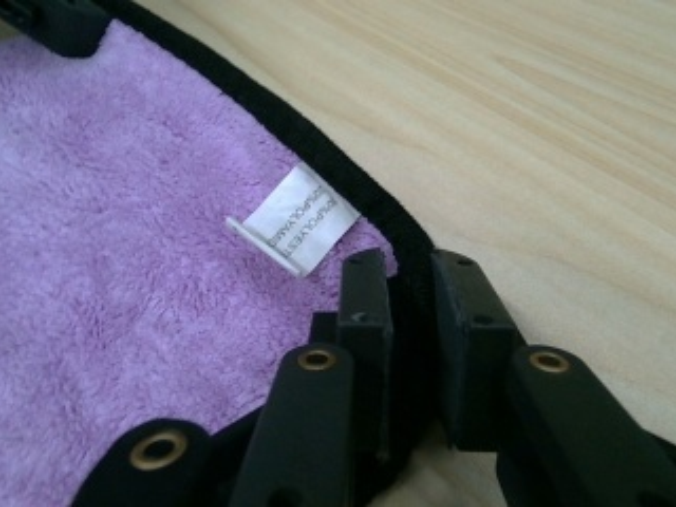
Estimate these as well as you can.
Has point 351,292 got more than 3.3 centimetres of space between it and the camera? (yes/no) yes
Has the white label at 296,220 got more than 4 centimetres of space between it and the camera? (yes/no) yes
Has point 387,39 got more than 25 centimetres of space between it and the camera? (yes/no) no
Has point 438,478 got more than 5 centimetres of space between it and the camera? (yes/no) yes
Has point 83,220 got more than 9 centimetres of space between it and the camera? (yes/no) yes
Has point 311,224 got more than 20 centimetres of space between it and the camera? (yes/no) no
